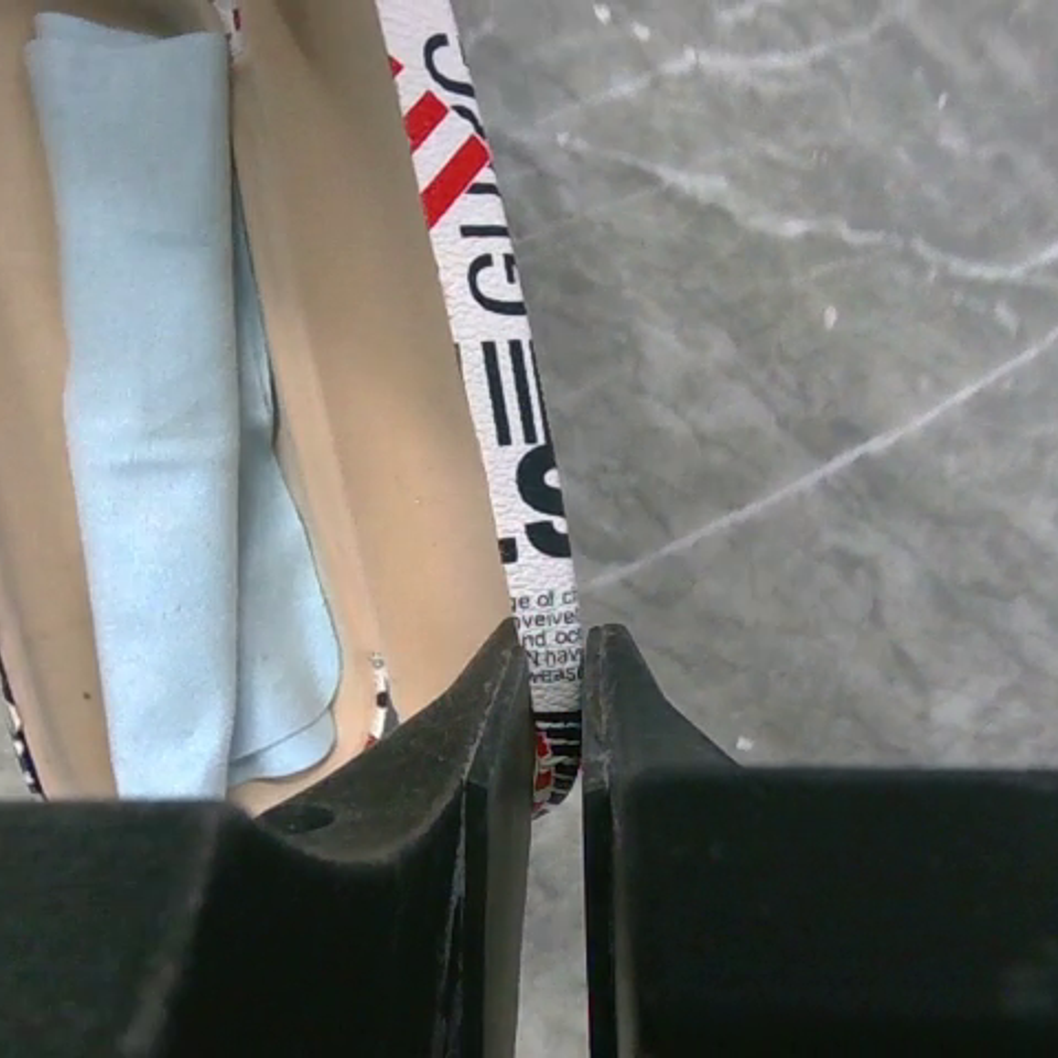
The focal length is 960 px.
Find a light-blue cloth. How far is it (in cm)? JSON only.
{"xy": [212, 627], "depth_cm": 16.0}
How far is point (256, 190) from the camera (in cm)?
17.4
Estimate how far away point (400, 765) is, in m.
0.09
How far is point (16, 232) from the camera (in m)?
0.16
